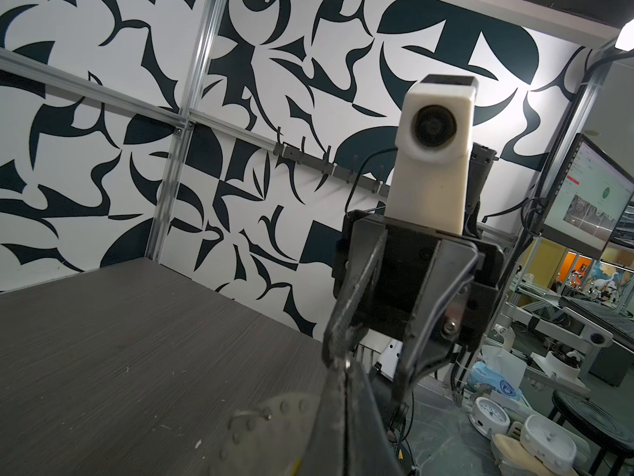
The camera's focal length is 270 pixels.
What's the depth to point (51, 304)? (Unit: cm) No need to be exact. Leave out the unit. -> 61
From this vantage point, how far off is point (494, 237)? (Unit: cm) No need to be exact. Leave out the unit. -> 67
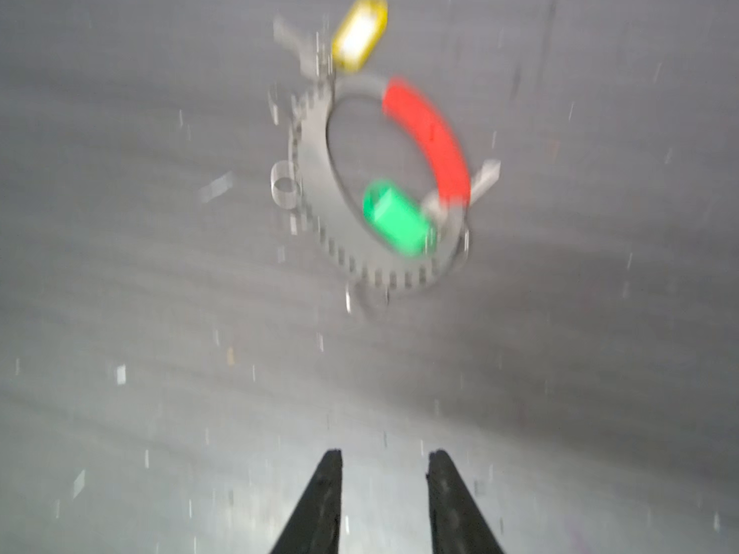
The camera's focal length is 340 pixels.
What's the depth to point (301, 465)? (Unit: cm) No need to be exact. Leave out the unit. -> 17
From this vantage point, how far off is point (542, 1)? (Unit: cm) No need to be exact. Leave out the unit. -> 20
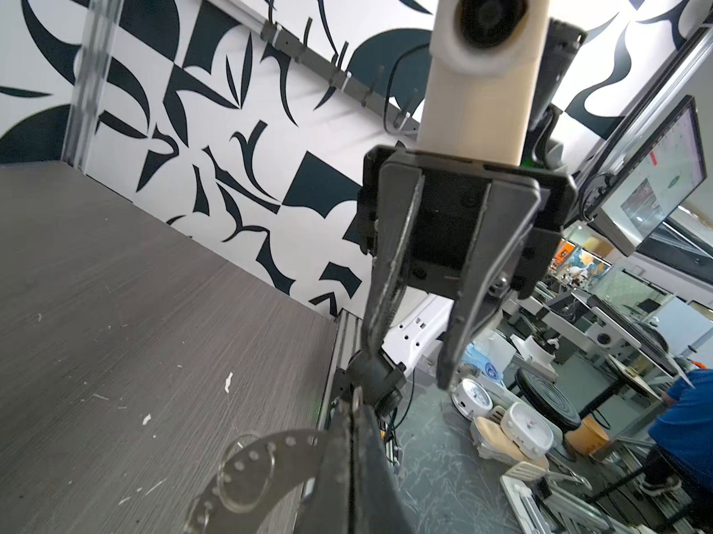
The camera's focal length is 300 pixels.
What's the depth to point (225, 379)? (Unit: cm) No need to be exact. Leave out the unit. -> 45
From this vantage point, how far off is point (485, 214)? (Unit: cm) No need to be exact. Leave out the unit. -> 12
